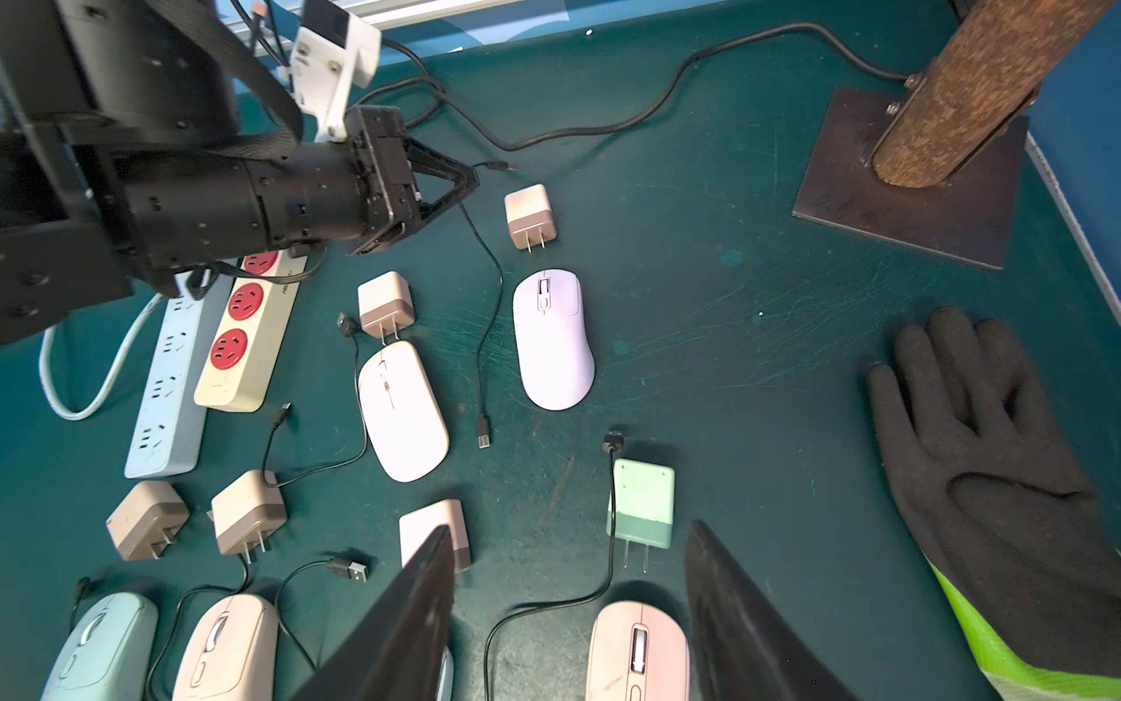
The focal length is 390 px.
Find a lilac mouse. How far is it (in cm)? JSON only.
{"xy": [553, 341], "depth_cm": 30.8}
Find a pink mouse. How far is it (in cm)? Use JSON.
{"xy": [637, 651], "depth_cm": 23.2}
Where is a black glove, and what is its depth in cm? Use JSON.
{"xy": [995, 462], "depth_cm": 23.9}
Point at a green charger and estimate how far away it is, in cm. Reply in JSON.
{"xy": [640, 505], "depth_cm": 26.2}
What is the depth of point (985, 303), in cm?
29.0
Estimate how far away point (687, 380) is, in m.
0.31
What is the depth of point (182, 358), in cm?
37.6
